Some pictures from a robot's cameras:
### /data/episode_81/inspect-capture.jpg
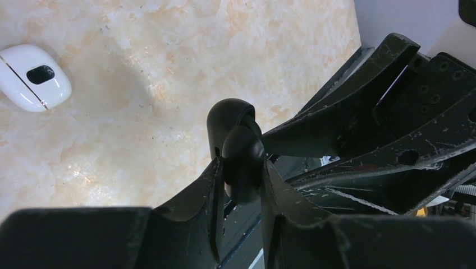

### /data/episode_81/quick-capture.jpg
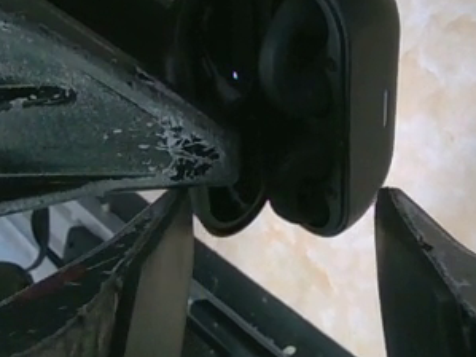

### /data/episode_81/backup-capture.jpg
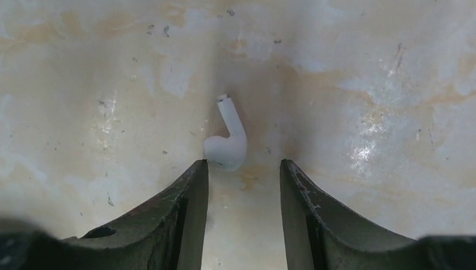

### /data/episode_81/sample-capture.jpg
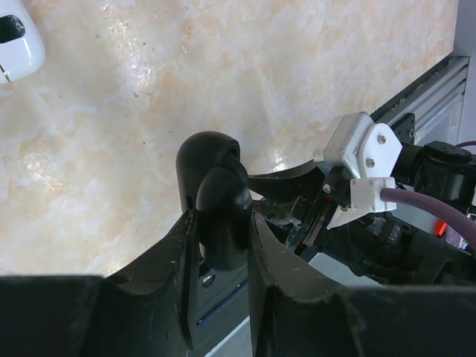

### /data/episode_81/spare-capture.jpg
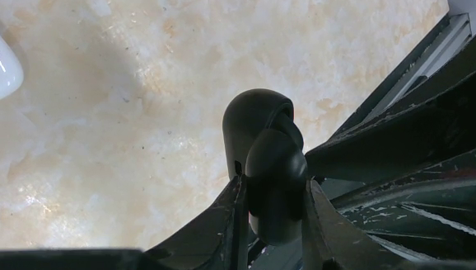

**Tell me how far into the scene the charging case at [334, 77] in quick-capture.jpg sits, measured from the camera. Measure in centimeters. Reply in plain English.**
Roughly 13.2 cm.

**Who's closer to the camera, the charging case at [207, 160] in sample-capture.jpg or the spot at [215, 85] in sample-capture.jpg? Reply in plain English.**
The charging case at [207, 160] in sample-capture.jpg is nearer.

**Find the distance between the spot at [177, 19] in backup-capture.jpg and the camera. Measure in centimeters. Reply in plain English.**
It's about 13.8 cm away.

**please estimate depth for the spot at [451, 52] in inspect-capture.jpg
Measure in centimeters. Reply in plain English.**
It's roughly 13.5 cm from the lens.

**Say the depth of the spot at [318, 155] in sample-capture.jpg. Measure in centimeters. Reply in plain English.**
Roughly 21.2 cm.

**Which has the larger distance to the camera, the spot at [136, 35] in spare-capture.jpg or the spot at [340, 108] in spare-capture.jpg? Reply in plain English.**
That would be the spot at [340, 108] in spare-capture.jpg.

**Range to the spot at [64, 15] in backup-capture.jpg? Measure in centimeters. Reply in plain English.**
Roughly 14.4 cm from the viewpoint.

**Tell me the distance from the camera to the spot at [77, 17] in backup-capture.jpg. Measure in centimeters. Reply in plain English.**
Maybe 14.4 cm.

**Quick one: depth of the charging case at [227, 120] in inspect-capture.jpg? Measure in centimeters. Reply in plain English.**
That's 13.3 cm.

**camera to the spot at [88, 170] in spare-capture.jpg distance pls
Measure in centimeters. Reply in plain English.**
28.4 cm.

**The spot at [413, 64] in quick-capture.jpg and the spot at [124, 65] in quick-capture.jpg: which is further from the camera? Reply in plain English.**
The more distant is the spot at [413, 64] in quick-capture.jpg.

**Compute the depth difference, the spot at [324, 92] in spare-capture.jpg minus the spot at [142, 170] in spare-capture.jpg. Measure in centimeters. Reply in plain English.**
Looks like 12.5 cm.

